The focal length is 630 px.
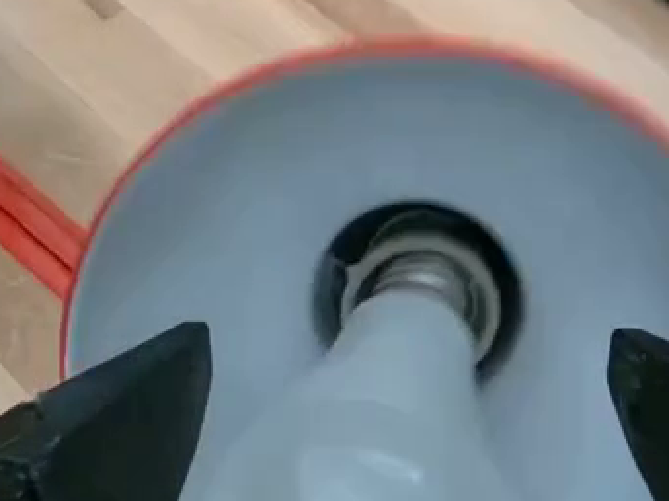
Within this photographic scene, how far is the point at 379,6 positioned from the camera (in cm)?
28.9

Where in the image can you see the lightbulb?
(385, 420)

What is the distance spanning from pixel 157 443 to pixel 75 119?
20.8cm

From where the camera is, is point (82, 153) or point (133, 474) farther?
point (82, 153)

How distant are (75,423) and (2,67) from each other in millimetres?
248

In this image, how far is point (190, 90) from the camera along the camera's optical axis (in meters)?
0.268

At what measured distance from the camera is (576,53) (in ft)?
0.916

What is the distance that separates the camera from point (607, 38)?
284 millimetres

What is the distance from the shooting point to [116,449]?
0.075 metres

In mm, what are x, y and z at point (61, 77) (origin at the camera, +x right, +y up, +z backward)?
(-114, 73, -269)

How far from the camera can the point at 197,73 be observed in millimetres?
272

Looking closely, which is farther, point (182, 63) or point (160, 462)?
point (182, 63)

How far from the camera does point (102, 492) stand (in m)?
0.072

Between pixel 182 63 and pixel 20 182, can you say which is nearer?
pixel 20 182

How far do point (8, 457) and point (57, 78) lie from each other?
0.788 ft

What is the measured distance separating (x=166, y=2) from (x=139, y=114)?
0.200ft

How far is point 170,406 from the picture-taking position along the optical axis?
0.090m

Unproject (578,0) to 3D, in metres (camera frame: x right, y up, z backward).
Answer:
(0.115, 0.117, -0.293)
